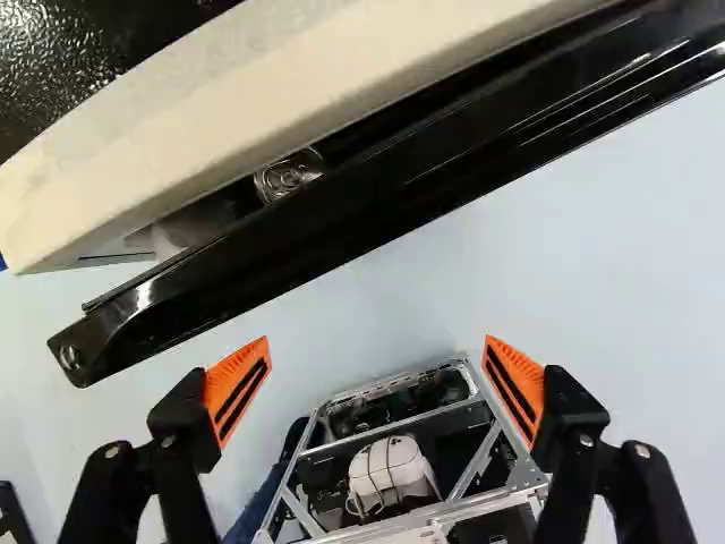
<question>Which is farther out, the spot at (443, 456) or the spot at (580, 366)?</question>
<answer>spot at (580, 366)</answer>
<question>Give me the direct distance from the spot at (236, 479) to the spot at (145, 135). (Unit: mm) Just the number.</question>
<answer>1347</answer>
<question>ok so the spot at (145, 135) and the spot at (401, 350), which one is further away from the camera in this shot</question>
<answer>spot at (401, 350)</answer>
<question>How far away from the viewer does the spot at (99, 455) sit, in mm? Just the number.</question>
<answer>97</answer>
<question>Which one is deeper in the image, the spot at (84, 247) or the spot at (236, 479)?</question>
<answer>spot at (236, 479)</answer>
